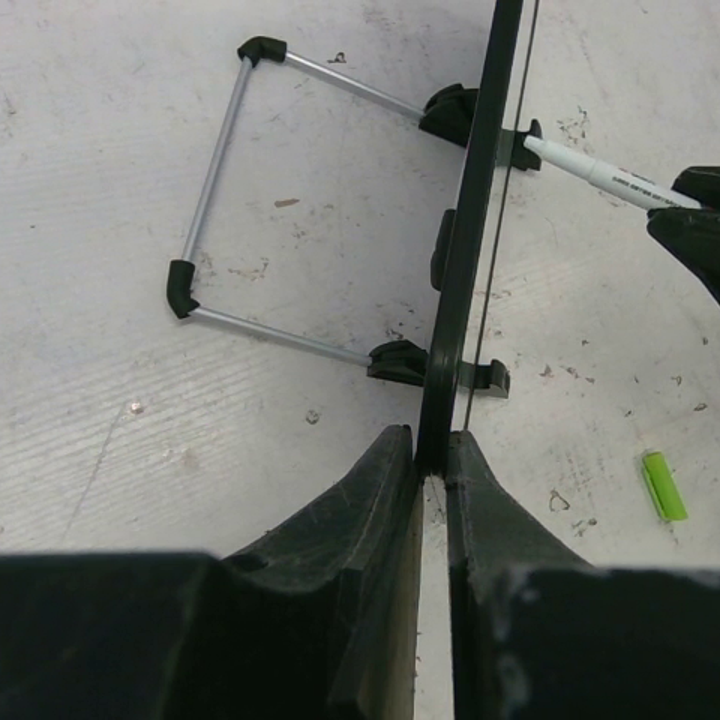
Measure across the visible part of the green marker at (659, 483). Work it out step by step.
Actual span ≈ 4.1 cm
Opposite edges: (647, 453), (675, 519)
Apparent span = √((675 - 647)² + (519 - 453)²) = 72 px
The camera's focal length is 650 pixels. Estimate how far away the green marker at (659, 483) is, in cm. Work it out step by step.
Depth = focal length × actual span / apparent span = 650 × 4.1 / 72 = 37.0 cm
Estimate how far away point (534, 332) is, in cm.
37.1
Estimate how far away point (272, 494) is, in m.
0.30
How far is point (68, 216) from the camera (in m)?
0.28
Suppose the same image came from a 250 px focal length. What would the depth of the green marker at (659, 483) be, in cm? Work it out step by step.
Depth = focal length × actual span / apparent span = 250 × 4.1 / 72 = 14.2 cm
